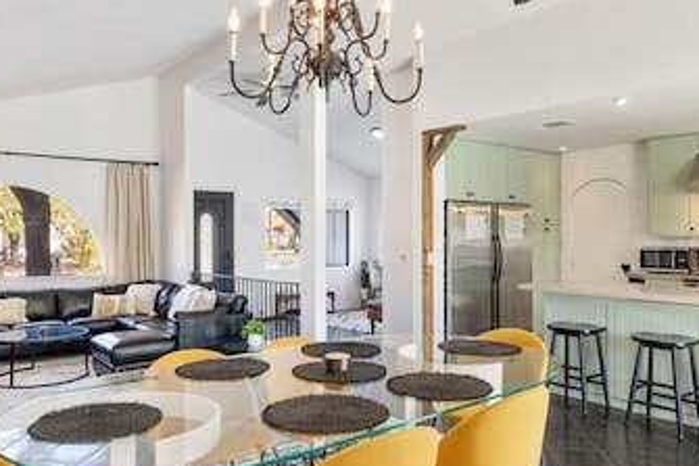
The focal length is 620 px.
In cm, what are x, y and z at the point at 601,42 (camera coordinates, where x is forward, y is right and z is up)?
(451, 181, 137)

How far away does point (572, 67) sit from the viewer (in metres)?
4.71

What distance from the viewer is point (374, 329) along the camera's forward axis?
874 centimetres

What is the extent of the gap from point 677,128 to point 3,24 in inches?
224

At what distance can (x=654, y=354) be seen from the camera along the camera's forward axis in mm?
4461

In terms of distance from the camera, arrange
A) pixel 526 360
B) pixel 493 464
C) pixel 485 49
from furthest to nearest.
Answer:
1. pixel 485 49
2. pixel 526 360
3. pixel 493 464

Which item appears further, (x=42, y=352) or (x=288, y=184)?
(x=288, y=184)

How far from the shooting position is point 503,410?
82.6 inches

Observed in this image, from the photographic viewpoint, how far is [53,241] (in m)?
7.61

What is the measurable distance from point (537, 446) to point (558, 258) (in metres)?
5.35

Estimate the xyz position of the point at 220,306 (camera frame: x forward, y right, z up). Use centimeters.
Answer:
(629, -132, -75)

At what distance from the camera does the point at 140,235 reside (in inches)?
315

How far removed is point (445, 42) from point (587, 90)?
57.4 inches

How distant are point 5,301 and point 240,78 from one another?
3.70 metres

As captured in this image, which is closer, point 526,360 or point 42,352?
point 526,360

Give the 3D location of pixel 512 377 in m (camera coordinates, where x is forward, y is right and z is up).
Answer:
(2.55, 0.67, -0.59)

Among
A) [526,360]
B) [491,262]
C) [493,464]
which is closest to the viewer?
[493,464]

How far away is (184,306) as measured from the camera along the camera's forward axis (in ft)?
20.8

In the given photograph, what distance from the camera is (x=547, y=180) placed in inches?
279

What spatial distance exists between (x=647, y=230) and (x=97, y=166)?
6.51 metres

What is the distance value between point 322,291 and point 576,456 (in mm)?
2546

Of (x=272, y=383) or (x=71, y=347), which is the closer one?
(x=272, y=383)

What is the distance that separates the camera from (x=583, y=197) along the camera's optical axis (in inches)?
279
